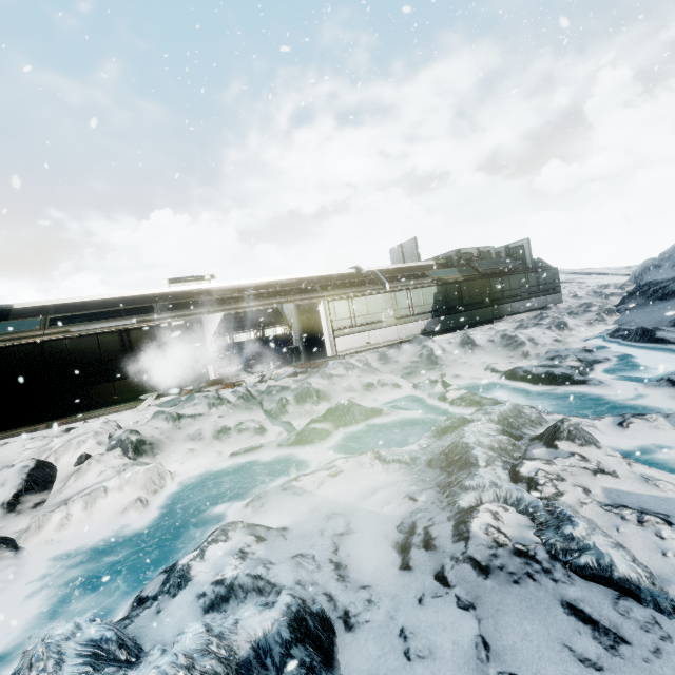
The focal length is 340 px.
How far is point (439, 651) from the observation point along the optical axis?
102 inches

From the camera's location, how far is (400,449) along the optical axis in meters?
6.72

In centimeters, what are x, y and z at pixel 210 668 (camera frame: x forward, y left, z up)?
(221, 83, -216)

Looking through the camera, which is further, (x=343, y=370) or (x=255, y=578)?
(x=343, y=370)

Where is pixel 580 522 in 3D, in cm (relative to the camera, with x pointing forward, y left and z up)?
(338, -244, -186)

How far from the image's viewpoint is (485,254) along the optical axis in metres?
23.5

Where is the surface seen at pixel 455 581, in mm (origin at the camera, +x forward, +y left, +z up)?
(3154, -1099, -2282)

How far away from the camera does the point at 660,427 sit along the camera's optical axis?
566 cm

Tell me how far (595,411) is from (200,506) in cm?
851

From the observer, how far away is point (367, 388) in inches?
443

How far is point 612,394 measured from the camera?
7.89 meters

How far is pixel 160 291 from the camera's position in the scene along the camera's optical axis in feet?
51.7

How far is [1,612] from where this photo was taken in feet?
14.1

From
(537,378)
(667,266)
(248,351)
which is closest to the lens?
(537,378)

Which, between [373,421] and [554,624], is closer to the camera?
[554,624]

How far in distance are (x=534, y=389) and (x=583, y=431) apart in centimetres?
441

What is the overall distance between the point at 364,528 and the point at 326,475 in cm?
169

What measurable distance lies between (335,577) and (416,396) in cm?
777

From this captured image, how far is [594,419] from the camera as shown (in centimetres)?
643

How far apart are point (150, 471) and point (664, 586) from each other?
762 centimetres

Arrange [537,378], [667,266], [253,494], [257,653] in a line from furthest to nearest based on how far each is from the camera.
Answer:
[667,266], [537,378], [253,494], [257,653]

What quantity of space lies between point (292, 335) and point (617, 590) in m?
12.7
